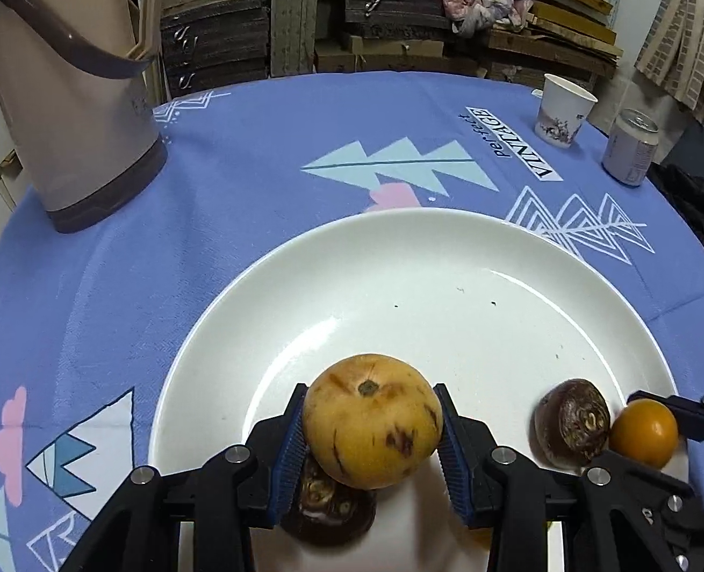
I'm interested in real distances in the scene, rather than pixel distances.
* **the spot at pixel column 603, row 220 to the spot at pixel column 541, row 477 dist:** 29.3 centimeters.
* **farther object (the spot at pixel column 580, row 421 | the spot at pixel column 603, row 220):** The spot at pixel column 603, row 220.
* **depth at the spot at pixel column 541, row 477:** 5.9 centimeters.
